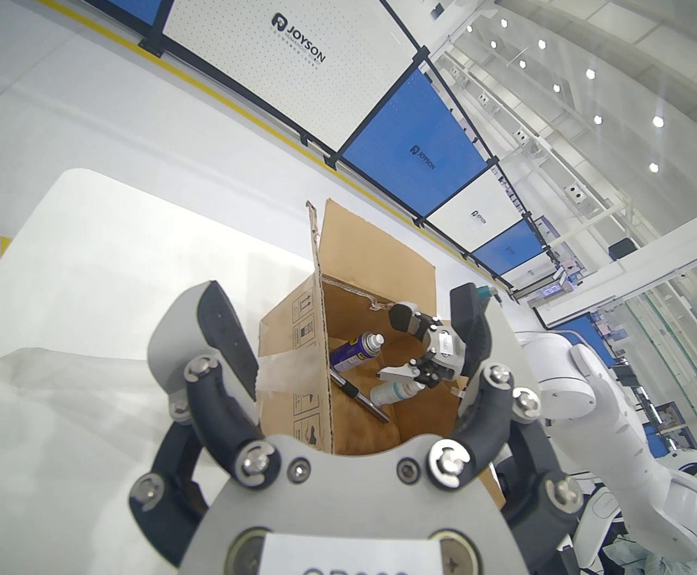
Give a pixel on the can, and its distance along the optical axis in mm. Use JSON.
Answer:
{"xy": [353, 348], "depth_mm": 439}

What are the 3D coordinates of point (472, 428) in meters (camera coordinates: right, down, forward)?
(0.031, 0.037, 0.068)

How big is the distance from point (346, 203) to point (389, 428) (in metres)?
2.056

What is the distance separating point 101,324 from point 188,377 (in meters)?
0.332

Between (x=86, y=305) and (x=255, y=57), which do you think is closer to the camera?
(x=86, y=305)

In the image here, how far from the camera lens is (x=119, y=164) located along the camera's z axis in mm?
1044

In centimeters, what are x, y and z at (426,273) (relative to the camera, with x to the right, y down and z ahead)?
(14.4, -2.8, 53.6)

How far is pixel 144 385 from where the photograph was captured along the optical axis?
0.290 m

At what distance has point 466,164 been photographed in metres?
2.691

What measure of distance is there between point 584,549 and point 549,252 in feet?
13.918

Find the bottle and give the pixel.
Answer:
(395, 389)

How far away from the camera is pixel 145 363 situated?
0.989 feet

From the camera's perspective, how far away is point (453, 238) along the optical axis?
12.246 feet

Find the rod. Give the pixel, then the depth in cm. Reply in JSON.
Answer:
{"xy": [358, 395], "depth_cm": 47.3}

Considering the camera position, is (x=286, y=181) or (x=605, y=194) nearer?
(x=286, y=181)

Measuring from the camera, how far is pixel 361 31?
1.659 metres

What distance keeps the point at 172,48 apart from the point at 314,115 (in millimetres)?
1004

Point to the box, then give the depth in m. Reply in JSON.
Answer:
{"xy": [293, 337], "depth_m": 0.341}

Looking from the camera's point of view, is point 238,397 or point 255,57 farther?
point 255,57

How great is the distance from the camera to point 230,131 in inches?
65.21

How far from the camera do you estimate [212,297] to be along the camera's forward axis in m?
0.098
